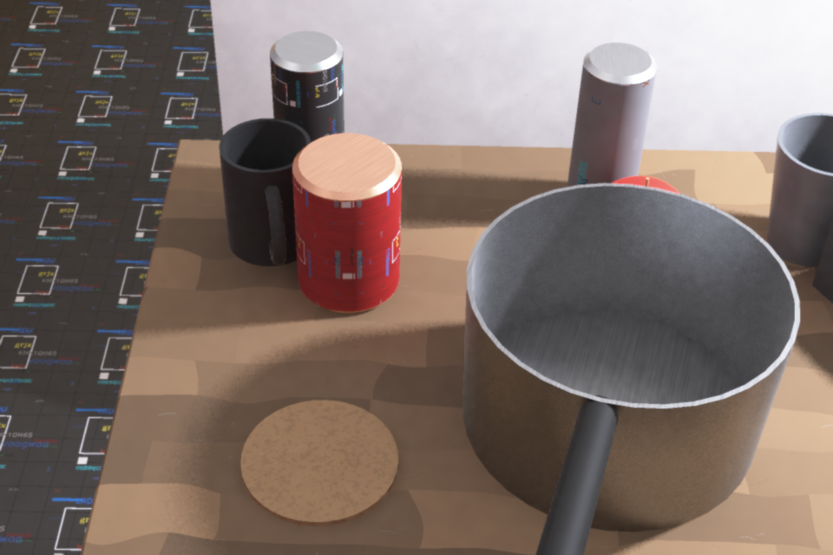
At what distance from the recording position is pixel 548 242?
865 millimetres

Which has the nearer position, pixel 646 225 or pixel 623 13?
pixel 646 225

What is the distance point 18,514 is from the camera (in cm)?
172.2

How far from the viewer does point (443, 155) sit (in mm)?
1058

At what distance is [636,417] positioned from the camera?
0.705 meters

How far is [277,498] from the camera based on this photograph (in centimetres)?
78.6

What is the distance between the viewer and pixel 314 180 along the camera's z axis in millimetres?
850

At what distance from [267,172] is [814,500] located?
42.2 centimetres

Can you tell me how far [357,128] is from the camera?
1.398m

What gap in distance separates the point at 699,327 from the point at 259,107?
2.135ft

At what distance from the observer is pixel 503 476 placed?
79.6cm

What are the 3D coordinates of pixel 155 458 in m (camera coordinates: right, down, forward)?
(-0.166, 0.115, 0.813)

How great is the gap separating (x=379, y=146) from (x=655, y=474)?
29.7 cm

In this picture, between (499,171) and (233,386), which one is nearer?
(233,386)

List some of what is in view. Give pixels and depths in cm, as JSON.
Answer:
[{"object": "coaster", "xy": [319, 462], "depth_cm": 80.8}, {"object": "pot", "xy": [626, 336], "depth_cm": 89.9}]

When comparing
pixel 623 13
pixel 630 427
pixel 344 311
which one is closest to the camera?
pixel 630 427

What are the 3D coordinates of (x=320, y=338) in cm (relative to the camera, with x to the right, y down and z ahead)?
(-6.7, 4.3, 89.6)

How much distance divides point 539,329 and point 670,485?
0.605 ft
